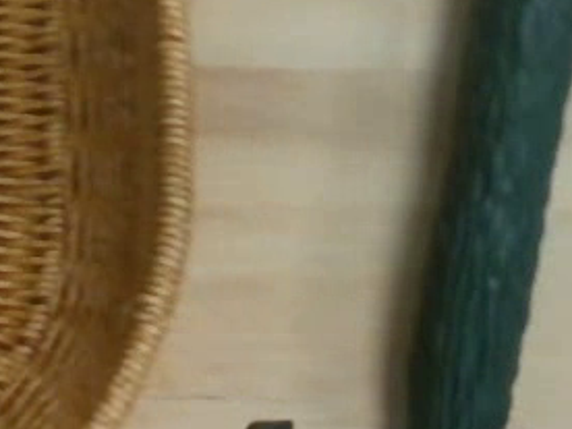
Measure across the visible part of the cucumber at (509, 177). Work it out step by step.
Actual span ≈ 3.1 cm
Opposite edges: (451, 167), (549, 184)
Span in the image = sqrt((549 - 451)^2 + (184 - 167)^2) = 99 px
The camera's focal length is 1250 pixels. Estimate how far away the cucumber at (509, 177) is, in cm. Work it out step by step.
Depth = focal length * actual span / span in the image = 1250 * 3.1 / 99 = 39.1 cm
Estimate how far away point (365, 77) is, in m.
0.423
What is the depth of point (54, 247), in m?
0.402
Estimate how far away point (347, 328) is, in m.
0.405
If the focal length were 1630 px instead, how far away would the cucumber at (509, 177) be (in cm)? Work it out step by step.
Depth = focal length * actual span / span in the image = 1630 * 3.1 / 99 = 51.0 cm
